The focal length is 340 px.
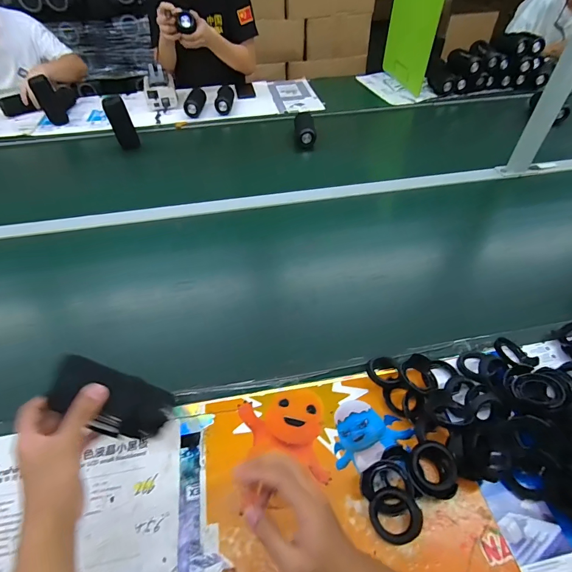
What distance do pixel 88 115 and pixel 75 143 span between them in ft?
0.41

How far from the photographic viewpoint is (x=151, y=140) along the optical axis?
4.546ft

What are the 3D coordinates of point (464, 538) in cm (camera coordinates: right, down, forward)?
(22.5, 31.8, 43.3)

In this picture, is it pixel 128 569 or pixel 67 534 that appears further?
pixel 128 569

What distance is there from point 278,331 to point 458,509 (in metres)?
0.60

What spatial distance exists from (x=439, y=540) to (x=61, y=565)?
426 mm

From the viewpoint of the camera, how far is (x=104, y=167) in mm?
1389

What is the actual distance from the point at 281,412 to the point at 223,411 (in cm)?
9.2

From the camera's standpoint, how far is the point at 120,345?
0.86 meters

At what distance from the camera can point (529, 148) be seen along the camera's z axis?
961mm

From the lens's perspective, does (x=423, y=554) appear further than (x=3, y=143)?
No

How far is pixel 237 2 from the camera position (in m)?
1.42

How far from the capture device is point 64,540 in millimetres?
341

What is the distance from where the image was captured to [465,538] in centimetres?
43.3

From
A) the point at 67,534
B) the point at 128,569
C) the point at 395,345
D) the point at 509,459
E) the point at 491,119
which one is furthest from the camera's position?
the point at 491,119

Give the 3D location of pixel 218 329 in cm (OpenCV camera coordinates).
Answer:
(-19.3, 12.4, 97.5)

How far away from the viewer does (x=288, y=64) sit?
2443mm

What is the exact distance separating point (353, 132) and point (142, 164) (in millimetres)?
933

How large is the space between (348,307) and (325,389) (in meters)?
0.36

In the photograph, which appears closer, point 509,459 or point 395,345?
point 509,459

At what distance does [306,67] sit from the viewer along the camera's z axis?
247.7 cm

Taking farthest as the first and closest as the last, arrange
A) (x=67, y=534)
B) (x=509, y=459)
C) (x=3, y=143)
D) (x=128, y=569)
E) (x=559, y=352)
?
(x=3, y=143) > (x=559, y=352) > (x=509, y=459) > (x=128, y=569) > (x=67, y=534)

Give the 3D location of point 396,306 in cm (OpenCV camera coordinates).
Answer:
(26.6, 4.9, 82.6)
